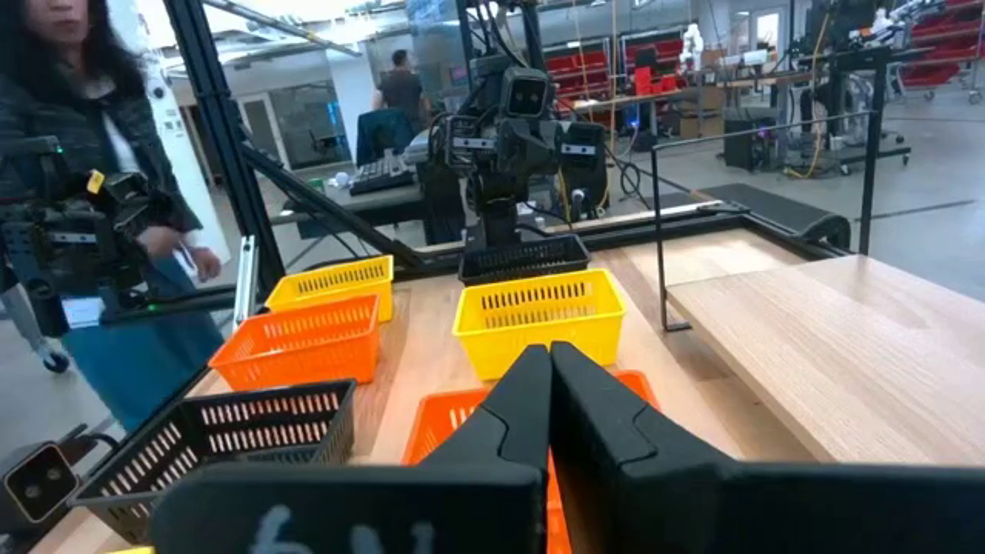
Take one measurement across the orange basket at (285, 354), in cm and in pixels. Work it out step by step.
Actual size: about 15.9 cm
Edge pixels: (221, 348), (377, 338)
Size in the image = sqrt((377 - 221)^2 + (348 - 338)^2) = 156 px
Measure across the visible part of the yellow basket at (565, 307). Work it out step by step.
Actual size: about 14.7 cm
Edge pixels: (456, 335), (624, 313)
Size in the image = sqrt((624 - 456)^2 + (335 - 313)^2) = 169 px
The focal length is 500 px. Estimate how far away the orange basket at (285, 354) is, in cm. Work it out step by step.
Depth = focal length * actual size / size in the image = 500 * 15.9 / 156 = 51.0 cm
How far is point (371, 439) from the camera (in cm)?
40.1
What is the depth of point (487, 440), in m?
0.06
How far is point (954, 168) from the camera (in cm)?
380.3
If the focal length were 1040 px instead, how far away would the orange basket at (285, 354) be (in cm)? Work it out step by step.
Depth = focal length * actual size / size in the image = 1040 * 15.9 / 156 = 106.0 cm
